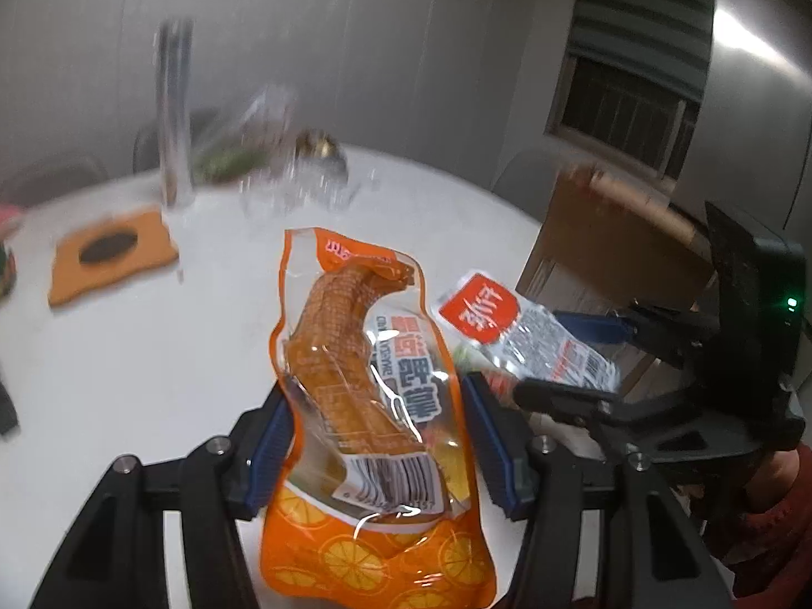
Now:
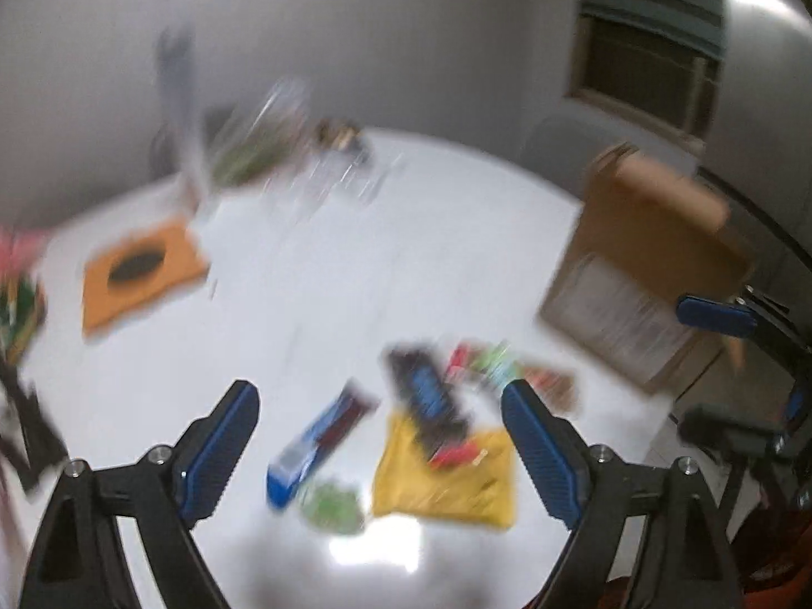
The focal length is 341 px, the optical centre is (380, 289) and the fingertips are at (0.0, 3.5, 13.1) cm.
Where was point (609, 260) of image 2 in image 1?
[571, 271]
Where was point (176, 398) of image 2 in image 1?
[132, 374]
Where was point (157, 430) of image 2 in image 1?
[110, 404]
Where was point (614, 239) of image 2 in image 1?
[578, 248]
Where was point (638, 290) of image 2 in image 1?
[599, 301]
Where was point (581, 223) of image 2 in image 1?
[544, 231]
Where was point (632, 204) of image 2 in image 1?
[598, 211]
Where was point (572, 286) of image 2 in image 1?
[534, 293]
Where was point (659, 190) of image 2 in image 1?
[621, 198]
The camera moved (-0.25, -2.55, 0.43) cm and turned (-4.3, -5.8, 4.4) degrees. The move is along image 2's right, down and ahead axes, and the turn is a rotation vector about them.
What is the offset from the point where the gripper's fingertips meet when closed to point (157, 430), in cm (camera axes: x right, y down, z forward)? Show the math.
Match in image 1: (110, 404)
Lens distortion: large, but it has little effect on this depth
Without the rotation = (110, 404) rotated by (4.3, 5.8, -4.4) degrees = (175, 387)
Shift in y = 387 − 430 = -43 px
Pixels from centre = 387 − 289 = 98 px
Depth = (focal length × move down − pixels from centre × move ahead) ÷ shift = (341 × (-2.55) − 98 × 0.43) ÷ (-43) = (-869.55 − 42.14) ÷ (-43) = -911.69 ÷ (-43) = 21.2 cm
Right of the camera ≈ -17.8 cm
Down from the camera ≈ 11.2 cm
From the fingertips = (right, down, depth) − fingertips = (-17.8, 11.2, 21.2) − (0.0, 3.5, 13.1) = (-17.8, 7.7, 8.1) cm
Would closing now pinch that exact spot? no
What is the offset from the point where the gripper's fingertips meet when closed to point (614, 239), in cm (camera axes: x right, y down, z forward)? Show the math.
Match in image 1: (578, 248)
Lens distortion: large, but it has little effect on this depth
Without the rotation = (578, 248) rotated by (4.3, 5.8, -4.4) degrees = (625, 200)
Shift in y = 200 − 239 = -39 px
Pixels from centre = 200 − 289 = -89 px
Depth = (focal length × move down − pixels from centre × move ahead) ÷ shift = (341 × (-2.55) − (-89) × 0.43) ÷ (-39) = (-869.55 − (-38.27)) ÷ (-39) = -831.28 ÷ (-39) = 21.3 cm
Right of the camera ≈ 17.9 cm
Down from the camera ≈ -3.8 cm
From the fingertips = (right, down, depth) − fingertips = (17.9, -3.8, 21.3) − (0.0, 3.5, 13.1) = (17.9, -7.3, 8.2) cm
Would closing now pinch that exact spot? no
